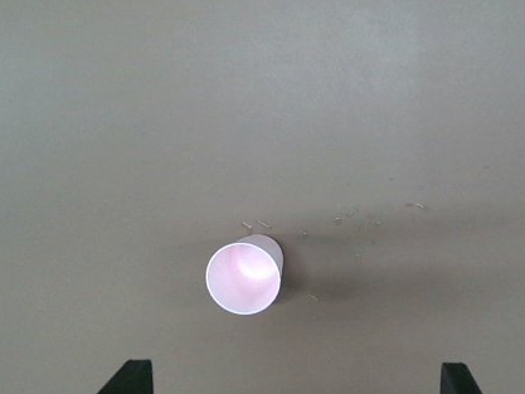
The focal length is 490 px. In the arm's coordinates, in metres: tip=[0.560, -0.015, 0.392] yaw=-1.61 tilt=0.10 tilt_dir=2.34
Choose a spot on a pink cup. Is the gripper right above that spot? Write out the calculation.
Pink cup: at (243, 272)
Where the gripper would land: (346, 186)
Gap right in the image ≈ -0.117 m
Gap up in the image ≈ -0.095 m
Image right, in the arm's axes = (cos(yaw), sin(yaw)) = (cos(-1.61), sin(-1.61)) = (-0.039, -0.999)
Image up, in the arm's axes = (-sin(yaw), cos(yaw)) = (0.999, -0.039)
Move = gap right * image right + gap up * image up = -0.117 * (-0.039, -0.999) + (-0.095) * (0.999, -0.039) = (-0.090, 0.121) m
Goal = tip + move = (0.560, -0.015) + (-0.090, 0.121) = (0.470, 0.106) m
Length of the move = sqrt((-0.090)^2 + 0.121^2) = 0.151 m
Lined up (within 0.02 m)? 0.151 >= 0.02, so no
